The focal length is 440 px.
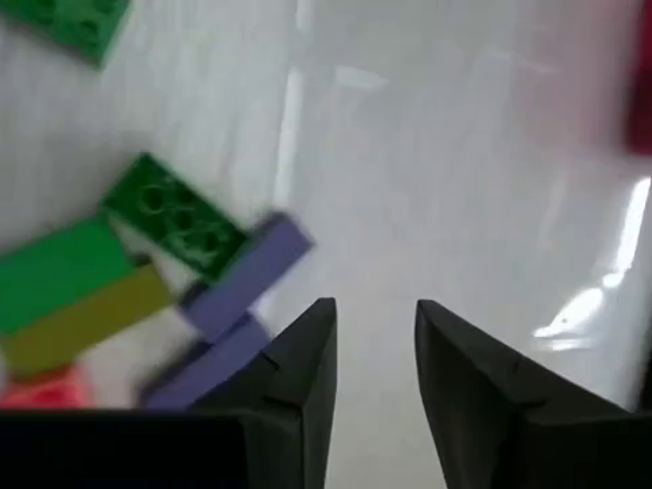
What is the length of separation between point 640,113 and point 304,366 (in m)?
0.392

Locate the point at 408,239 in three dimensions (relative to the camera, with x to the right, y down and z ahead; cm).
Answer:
(5.3, -0.3, 28.3)

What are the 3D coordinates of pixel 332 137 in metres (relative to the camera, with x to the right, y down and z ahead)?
(0.004, -0.061, 0.251)

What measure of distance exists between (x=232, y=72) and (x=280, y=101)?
0.092 ft

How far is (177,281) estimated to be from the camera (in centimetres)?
22.9

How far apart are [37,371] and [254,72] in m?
0.176

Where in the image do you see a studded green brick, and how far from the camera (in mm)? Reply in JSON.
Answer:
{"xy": [170, 215], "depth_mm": 204}

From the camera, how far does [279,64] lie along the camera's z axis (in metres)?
0.233

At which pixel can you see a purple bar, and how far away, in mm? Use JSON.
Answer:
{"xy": [247, 275], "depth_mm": 228}

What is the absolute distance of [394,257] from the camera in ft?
0.922

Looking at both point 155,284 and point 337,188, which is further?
point 337,188

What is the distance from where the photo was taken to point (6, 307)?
18.9cm

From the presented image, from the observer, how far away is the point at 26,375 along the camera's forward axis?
0.197 m

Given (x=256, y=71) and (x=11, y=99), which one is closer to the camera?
(x=11, y=99)

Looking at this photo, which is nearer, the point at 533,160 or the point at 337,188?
the point at 337,188

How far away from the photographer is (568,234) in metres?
0.342

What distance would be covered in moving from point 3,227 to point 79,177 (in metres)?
0.039

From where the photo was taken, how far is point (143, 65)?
0.208 meters

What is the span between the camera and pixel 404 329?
0.960 feet
